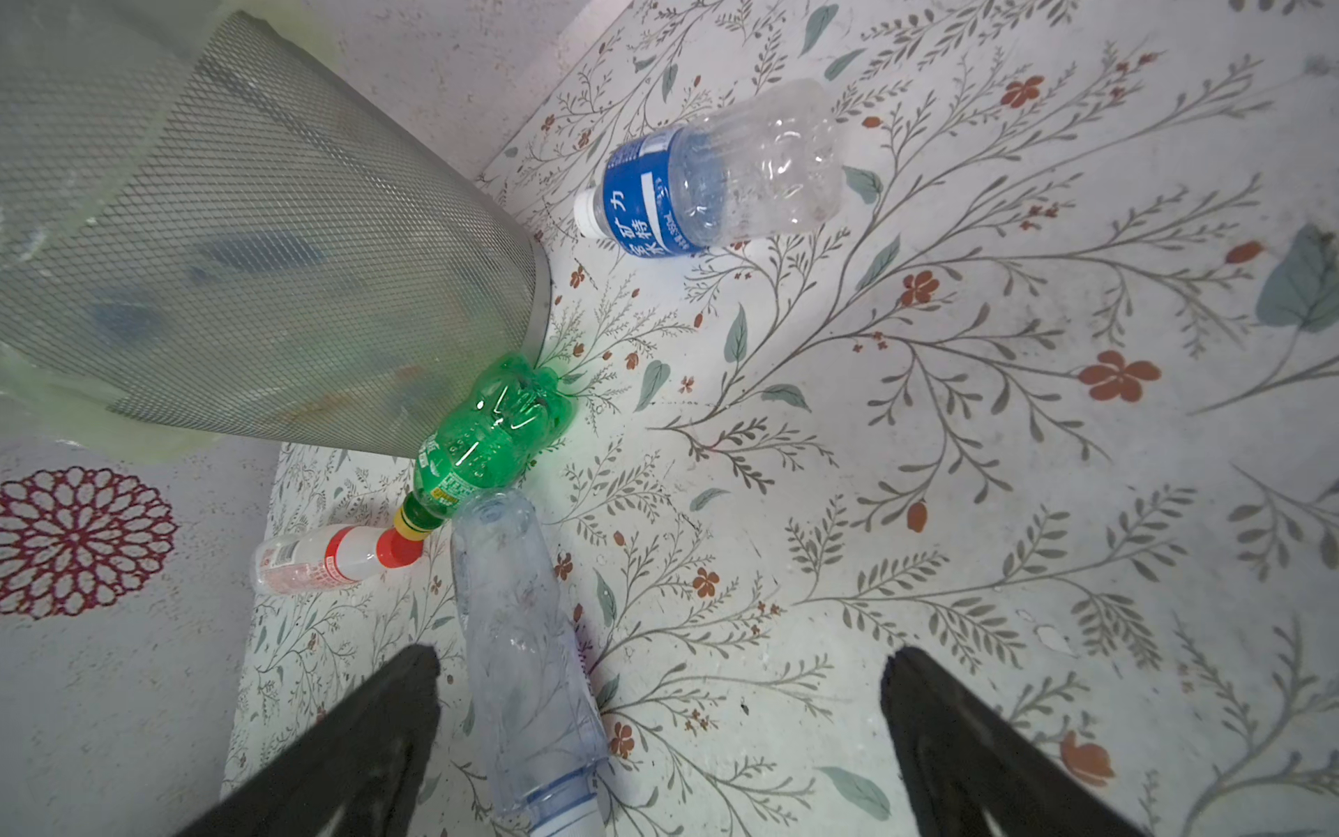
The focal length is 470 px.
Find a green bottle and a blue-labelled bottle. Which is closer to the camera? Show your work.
Green bottle: at (518, 413), depth ~ 30.0 cm
Blue-labelled bottle: at (699, 181), depth ~ 24.0 cm
Compare the depths: 24.0 < 30.0
Answer: blue-labelled bottle
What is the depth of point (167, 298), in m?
0.219
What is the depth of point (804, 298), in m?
0.245
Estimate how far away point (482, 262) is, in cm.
33.1
